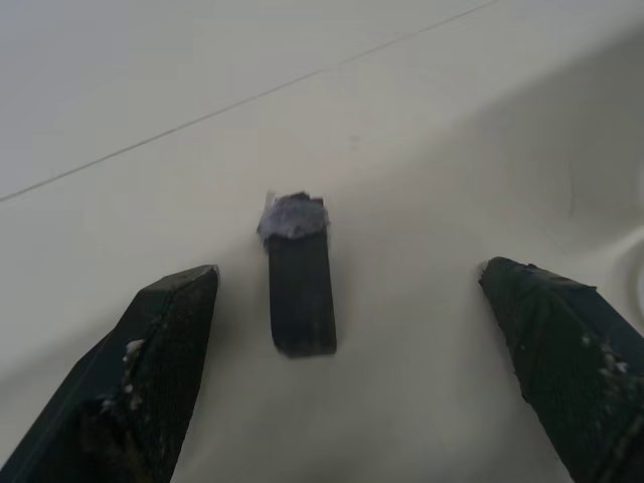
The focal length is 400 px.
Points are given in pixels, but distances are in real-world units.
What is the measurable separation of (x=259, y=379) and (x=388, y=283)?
0.041m

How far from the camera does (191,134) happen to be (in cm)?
13.9

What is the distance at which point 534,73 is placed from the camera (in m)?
0.149

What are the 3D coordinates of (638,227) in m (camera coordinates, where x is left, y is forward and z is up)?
(-0.092, 0.113, 0.005)

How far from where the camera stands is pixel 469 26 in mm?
166

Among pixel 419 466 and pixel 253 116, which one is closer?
pixel 419 466

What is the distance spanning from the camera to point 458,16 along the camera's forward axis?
170 mm

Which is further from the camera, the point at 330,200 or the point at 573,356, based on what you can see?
the point at 330,200

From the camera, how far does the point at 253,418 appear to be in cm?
8.9

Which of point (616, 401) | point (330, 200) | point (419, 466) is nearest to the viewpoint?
point (616, 401)

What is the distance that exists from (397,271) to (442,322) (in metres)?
0.017

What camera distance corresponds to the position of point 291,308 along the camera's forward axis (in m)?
0.090

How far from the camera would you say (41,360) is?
9.7 cm

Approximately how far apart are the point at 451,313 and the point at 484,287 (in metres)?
0.012

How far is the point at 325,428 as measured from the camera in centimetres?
8.7

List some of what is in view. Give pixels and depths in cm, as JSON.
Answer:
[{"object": "small black stub", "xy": [300, 288], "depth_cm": 9.2}]

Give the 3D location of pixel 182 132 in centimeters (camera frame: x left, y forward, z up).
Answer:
(4.9, 14.0, 3.9)
